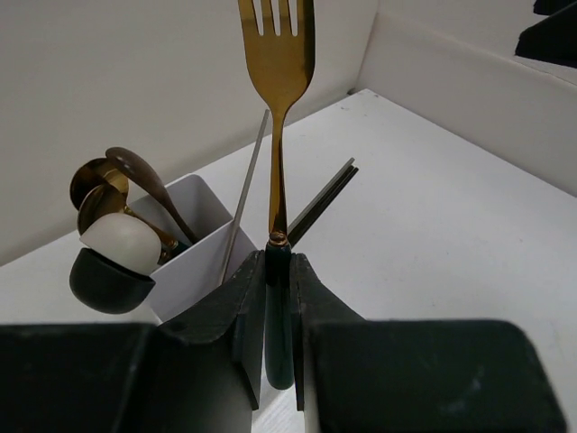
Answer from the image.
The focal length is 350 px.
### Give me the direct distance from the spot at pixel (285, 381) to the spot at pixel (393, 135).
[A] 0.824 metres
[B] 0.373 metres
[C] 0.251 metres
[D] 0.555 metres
D

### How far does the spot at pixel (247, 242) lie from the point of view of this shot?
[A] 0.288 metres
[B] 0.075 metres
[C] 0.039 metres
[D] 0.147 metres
A

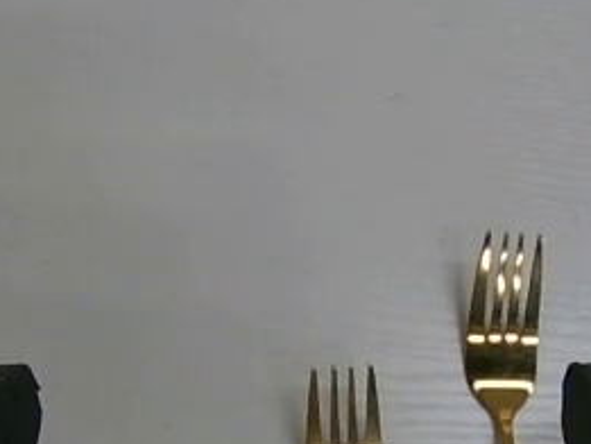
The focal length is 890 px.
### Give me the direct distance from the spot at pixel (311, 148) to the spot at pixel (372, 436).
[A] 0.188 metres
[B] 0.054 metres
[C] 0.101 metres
C

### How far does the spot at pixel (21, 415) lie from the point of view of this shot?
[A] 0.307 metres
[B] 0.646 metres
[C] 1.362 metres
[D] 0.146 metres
D

